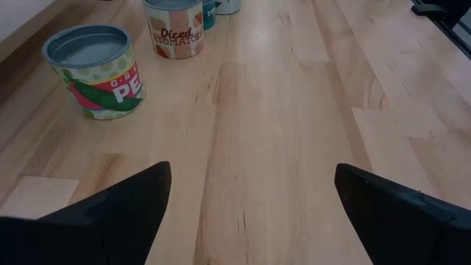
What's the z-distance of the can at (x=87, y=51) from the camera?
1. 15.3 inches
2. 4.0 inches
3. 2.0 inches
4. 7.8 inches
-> 4. 7.8 inches
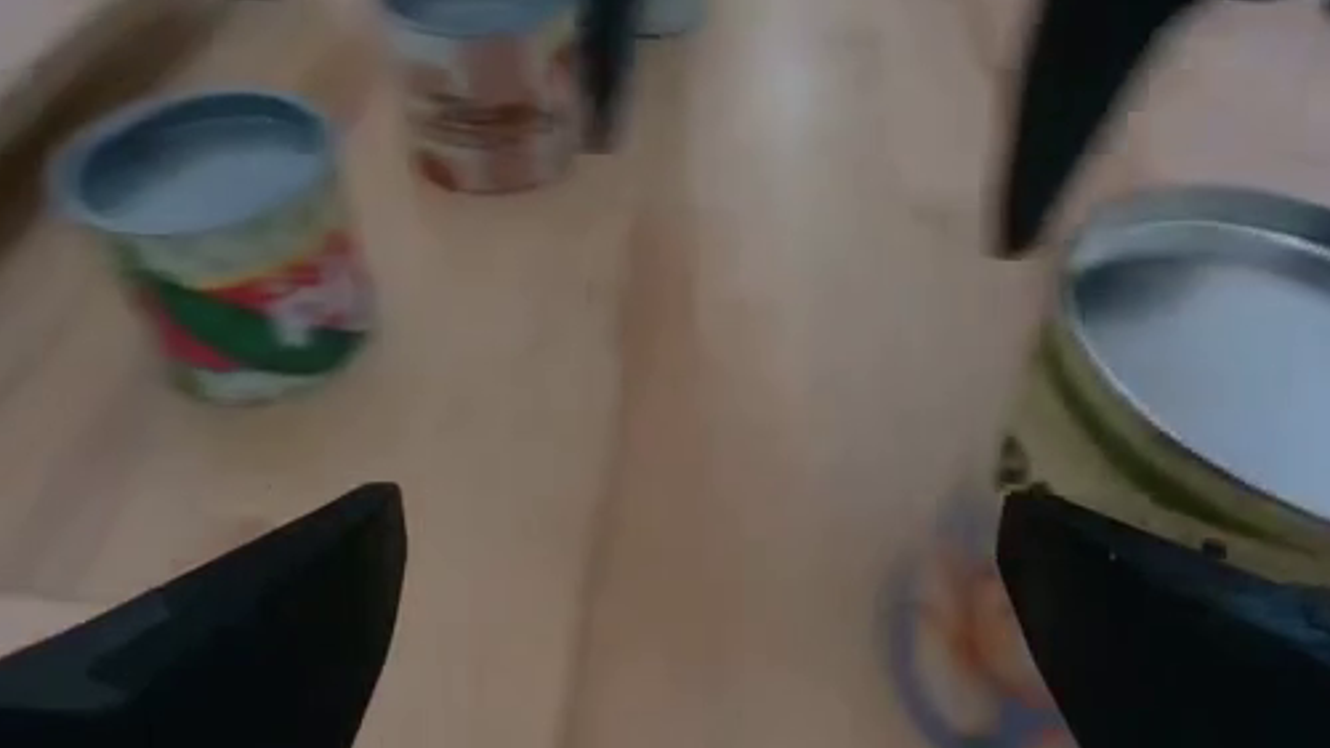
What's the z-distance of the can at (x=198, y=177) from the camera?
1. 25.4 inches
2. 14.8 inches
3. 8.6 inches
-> 3. 8.6 inches
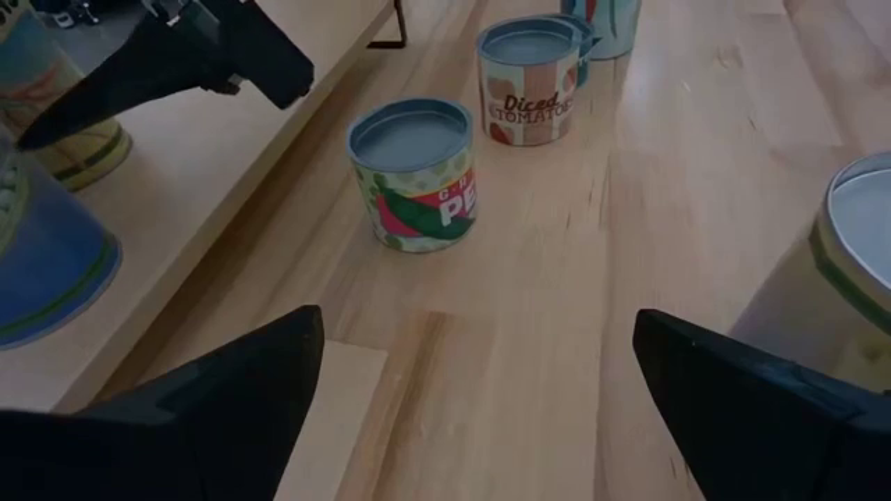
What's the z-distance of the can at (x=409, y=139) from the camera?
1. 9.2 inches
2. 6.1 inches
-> 1. 9.2 inches
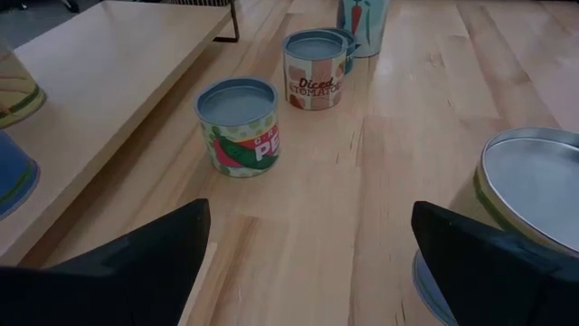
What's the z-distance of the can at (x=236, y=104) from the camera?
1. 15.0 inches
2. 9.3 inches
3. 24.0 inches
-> 2. 9.3 inches
